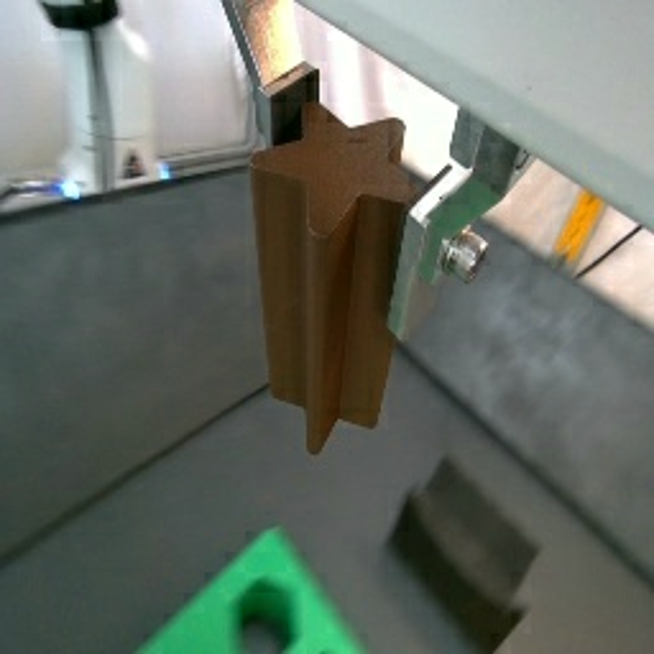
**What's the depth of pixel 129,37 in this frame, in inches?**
About 20.1 in.

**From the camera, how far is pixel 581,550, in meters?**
About 0.472 m.

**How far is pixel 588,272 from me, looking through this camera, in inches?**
About 25.0 in.

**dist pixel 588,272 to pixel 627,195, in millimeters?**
About 692 mm.

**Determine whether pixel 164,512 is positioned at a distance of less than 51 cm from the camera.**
Yes.

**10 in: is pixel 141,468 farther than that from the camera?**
Yes.

